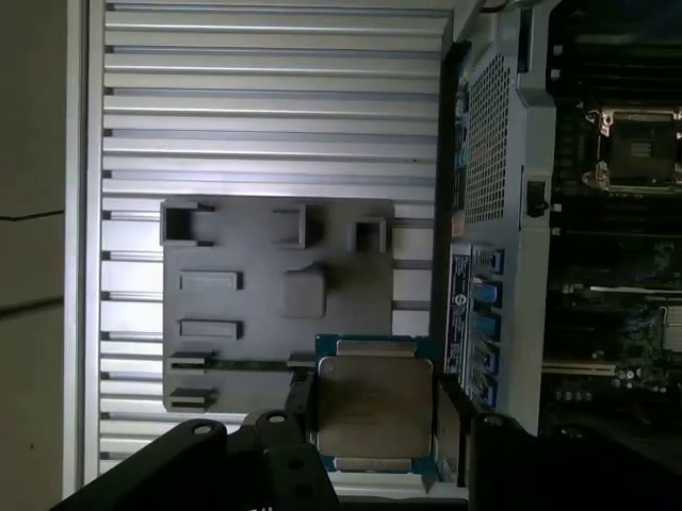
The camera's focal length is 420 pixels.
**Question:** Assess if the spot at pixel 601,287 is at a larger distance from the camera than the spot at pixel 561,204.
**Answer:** no

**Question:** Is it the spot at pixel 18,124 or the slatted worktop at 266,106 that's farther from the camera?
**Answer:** spot at pixel 18,124

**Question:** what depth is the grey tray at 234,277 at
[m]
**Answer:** 0.39

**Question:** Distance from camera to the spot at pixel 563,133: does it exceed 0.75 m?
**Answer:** no

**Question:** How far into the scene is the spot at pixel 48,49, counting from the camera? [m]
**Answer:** 1.23

